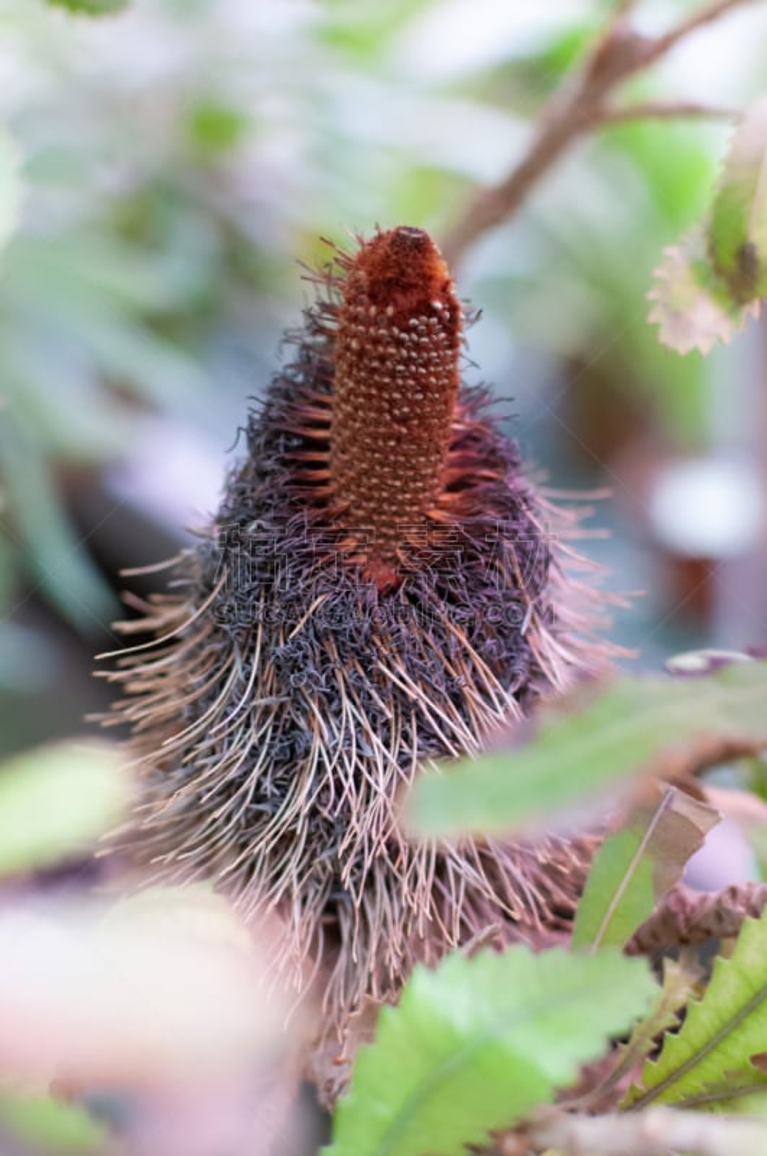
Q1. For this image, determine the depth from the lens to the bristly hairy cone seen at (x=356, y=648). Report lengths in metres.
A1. 0.272 m

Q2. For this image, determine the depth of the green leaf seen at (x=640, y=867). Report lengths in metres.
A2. 0.254 m

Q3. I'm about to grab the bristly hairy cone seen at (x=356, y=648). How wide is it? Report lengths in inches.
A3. 2.9 in

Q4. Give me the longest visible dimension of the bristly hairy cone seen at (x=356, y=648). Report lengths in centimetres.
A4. 13.5 cm

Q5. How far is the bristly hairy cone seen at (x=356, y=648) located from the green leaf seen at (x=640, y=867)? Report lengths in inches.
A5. 2.1 in

